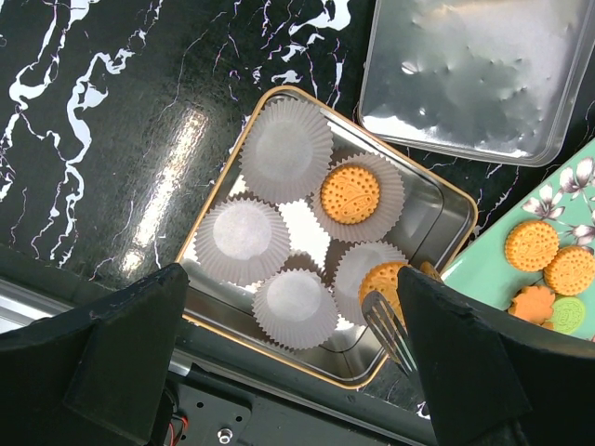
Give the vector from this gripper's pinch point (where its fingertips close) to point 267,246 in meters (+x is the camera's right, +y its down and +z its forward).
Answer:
(-0.024, -0.003, 0.143)

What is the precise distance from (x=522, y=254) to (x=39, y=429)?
0.363 meters

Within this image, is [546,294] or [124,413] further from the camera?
[546,294]

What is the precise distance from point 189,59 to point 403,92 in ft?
0.564

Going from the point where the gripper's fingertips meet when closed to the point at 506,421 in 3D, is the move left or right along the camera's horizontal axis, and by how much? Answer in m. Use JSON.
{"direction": "right", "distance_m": 0.045}

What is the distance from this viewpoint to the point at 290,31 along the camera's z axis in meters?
0.278

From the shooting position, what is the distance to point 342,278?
299 millimetres

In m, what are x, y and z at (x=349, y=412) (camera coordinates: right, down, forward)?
(0.054, 0.201, 0.389)

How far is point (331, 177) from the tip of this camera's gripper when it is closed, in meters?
0.158

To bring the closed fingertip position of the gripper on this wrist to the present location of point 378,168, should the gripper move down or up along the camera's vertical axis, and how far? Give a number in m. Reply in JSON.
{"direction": "up", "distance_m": 0.065}

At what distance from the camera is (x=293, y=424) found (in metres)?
0.364

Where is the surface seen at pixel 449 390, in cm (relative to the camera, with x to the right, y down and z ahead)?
(4.3, 4.7, 10.2)

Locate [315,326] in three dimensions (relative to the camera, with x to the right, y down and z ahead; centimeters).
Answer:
(1.4, 8.6, 31.1)

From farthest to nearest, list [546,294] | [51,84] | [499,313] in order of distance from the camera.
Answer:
[546,294]
[51,84]
[499,313]

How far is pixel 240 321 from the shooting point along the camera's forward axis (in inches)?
12.04

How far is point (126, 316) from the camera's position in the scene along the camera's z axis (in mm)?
97

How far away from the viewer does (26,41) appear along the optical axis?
0.261 meters

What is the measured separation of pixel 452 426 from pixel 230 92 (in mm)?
263

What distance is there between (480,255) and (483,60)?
0.558 feet

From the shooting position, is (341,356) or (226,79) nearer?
(226,79)

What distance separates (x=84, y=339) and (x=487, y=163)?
0.333m

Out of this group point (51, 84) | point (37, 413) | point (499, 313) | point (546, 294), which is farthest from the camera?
point (546, 294)

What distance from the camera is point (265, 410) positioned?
35.7cm

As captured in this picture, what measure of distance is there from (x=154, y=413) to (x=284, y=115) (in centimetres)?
22.3

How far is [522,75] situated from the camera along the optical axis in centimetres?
30.3

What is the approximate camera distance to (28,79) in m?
0.267

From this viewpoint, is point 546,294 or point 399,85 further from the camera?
point 546,294
